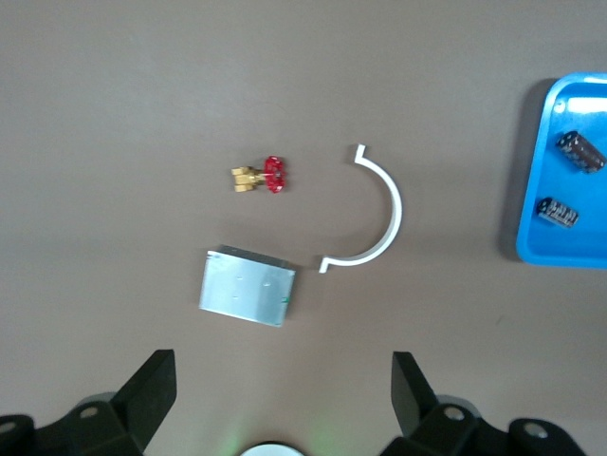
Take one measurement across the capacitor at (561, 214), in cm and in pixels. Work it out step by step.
Real size ≈ 5.7 cm
Opposite edges: (538, 204), (577, 221)
Size in pixels = √((577 - 538)² + (221 - 204)²) = 43 px
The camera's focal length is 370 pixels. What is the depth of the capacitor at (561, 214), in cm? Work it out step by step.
Depth = focal length × real size / size in pixels = 370 × 5.7 / 43 = 49.0 cm
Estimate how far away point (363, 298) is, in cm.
59.6
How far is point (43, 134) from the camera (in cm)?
54.6
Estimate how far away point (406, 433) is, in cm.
11.8
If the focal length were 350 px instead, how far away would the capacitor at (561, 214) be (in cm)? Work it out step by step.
Depth = focal length × real size / size in pixels = 350 × 5.7 / 43 = 46.4 cm
